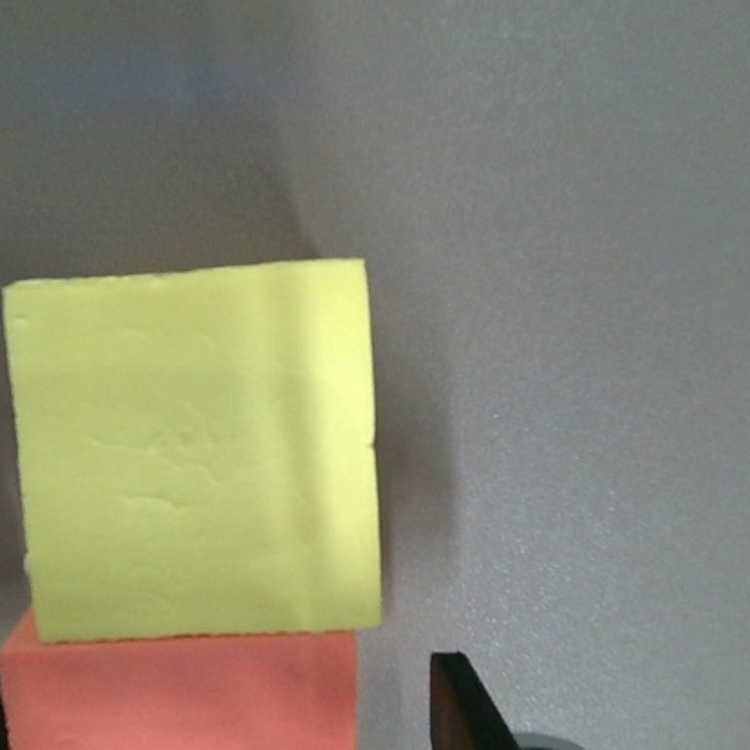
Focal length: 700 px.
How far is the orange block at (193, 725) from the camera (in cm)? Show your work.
Actual size ≈ 6.4 cm
Endpoints: (8, 725), (355, 725)
Size in the image = 355 - 8 = 347 px
Distance from the camera = focal length * actual size / size in the image = 700 * 6.4 / 347 = 12.9 cm
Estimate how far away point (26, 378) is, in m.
0.12
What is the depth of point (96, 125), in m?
0.17
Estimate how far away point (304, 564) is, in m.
0.12
